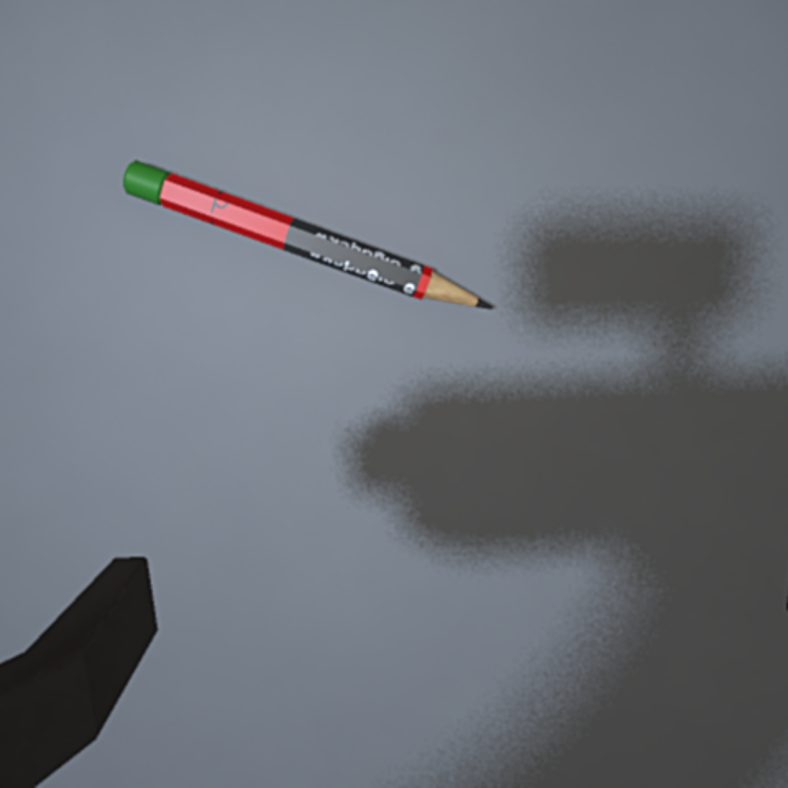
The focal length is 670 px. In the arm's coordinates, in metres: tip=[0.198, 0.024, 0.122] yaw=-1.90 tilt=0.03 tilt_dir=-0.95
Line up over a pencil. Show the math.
Pencil: pixel (293, 235)
Going straight down, the gripper lands at: (418, 395)
Error right in the picture ≈ -0.038 m
Error up in the picture ≈ 0.056 m
Picture right, in the arm's axes = (cos(yaw), sin(yaw)) = (cos(-1.90), sin(-1.90)) = (-0.323, -0.946)
Picture up, in the arm's axes = (-sin(yaw), cos(yaw)) = (0.946, -0.323)
Move = error right · picture right + error up · picture up = -0.038 · (-0.323, -0.946) + 0.056 · (0.946, -0.323) = (0.065, 0.018) m
New position = tip + move = (0.198, 0.024) + (0.065, 0.018) = (0.263, 0.042) m
Length of the move = √(0.065² + 0.018²) = 0.067 m
Lined up already (within 0.02 m)? 0.067 ≥ 0.02, so no
